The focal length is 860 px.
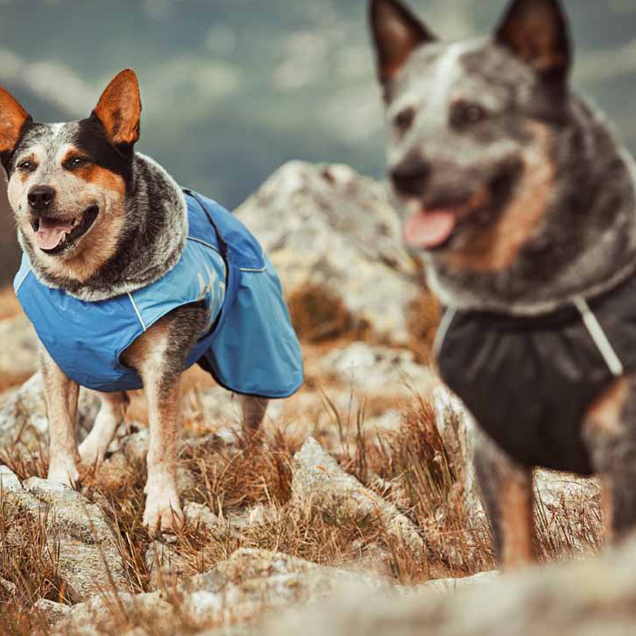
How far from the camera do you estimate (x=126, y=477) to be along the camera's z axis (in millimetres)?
4882

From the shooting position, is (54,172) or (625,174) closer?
(625,174)

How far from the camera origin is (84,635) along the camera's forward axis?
8.39ft

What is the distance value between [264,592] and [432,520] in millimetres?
1521

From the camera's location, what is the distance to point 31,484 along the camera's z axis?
4404 millimetres

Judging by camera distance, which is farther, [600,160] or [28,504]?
[28,504]

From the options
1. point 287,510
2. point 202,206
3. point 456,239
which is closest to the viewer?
point 456,239

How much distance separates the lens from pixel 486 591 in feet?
5.09

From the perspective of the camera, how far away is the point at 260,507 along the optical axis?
4.32 meters

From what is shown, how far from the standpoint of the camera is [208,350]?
4.95 m

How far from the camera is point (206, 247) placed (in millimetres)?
4598

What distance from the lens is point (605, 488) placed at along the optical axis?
2.20 meters

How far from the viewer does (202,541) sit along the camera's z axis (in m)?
4.04

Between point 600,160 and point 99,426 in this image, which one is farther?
point 99,426

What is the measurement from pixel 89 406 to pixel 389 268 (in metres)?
6.40

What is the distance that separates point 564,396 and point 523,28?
922 mm

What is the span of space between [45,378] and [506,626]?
3711 mm

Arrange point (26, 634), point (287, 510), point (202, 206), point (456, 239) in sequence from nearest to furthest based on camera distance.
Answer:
point (456, 239) → point (26, 634) → point (287, 510) → point (202, 206)

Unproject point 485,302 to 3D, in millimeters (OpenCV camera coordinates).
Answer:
(441, -40, 2267)

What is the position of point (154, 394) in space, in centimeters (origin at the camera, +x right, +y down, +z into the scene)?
(-83, 39, 437)

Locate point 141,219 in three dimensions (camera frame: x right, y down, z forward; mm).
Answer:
(-887, -497, 4310)

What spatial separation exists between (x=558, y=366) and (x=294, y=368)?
3156 mm

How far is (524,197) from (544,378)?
46 centimetres
